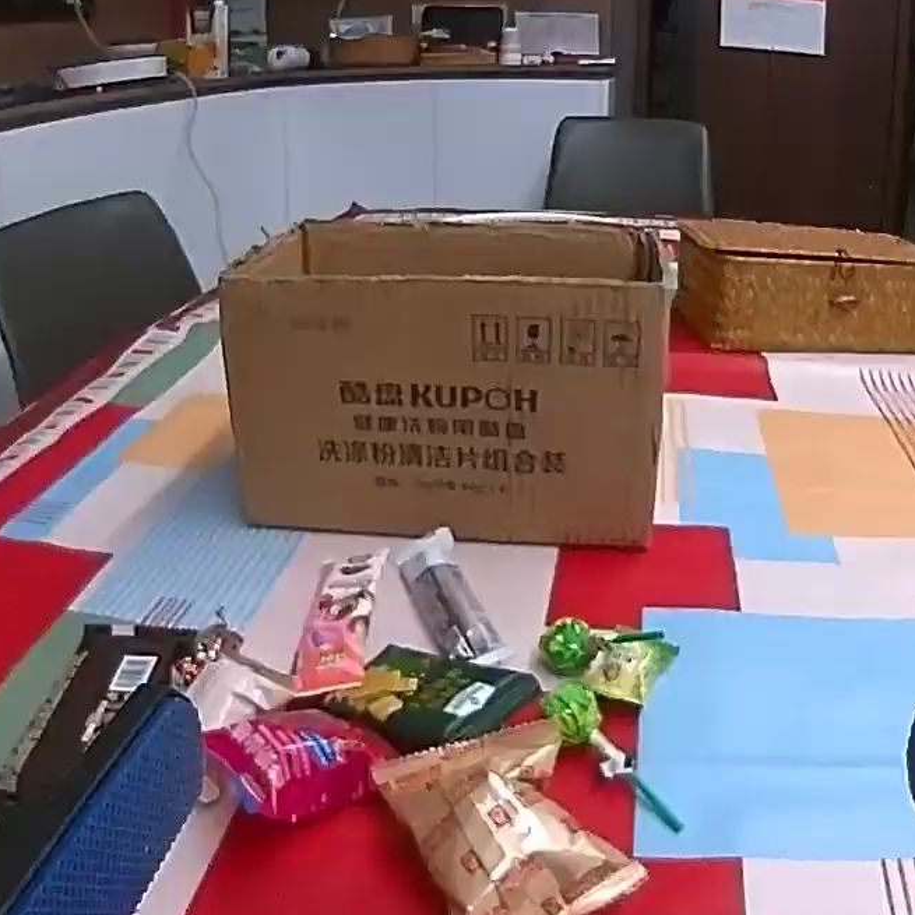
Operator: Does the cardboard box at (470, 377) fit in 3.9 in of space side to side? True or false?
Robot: false
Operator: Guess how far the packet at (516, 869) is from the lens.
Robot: ~24.8 cm
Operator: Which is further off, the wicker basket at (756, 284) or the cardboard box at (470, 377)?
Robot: the wicker basket
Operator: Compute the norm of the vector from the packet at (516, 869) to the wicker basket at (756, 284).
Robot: ~61.5 cm
